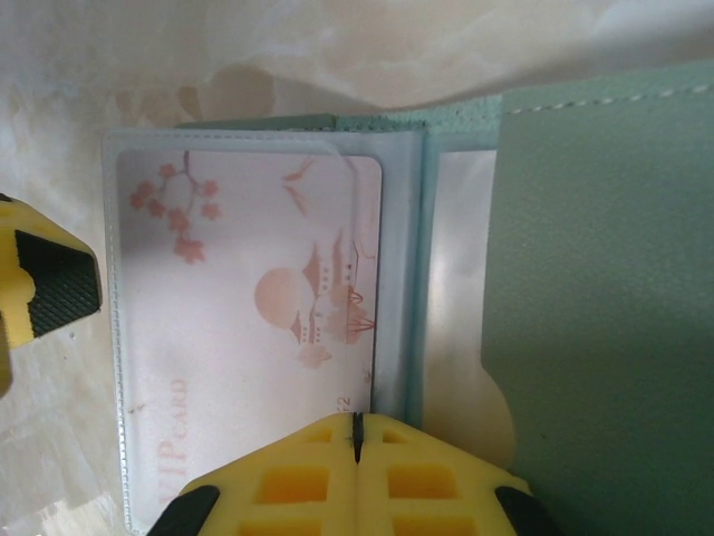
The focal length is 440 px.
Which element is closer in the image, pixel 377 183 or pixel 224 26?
pixel 377 183

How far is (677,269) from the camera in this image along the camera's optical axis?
0.182ft

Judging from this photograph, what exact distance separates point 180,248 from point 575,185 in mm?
73

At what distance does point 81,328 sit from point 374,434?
0.153 metres

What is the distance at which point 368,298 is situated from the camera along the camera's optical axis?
0.284 feet

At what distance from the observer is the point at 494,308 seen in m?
0.074

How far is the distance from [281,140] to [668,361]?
7.2 centimetres

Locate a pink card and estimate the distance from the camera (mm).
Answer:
(262, 302), 89 mm

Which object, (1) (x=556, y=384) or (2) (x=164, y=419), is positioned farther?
(2) (x=164, y=419)

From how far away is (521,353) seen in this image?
0.071 metres

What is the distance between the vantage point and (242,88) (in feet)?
0.371

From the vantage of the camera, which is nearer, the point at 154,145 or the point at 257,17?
the point at 154,145

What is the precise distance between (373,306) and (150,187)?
5.1 centimetres

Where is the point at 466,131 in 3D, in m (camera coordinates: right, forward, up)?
(0.020, 0.079, 0.026)

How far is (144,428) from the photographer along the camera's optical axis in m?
0.098

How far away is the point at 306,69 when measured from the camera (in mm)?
101

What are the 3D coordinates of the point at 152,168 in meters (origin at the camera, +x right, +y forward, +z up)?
(-0.041, 0.087, 0.021)

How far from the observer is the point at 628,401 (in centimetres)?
6.1
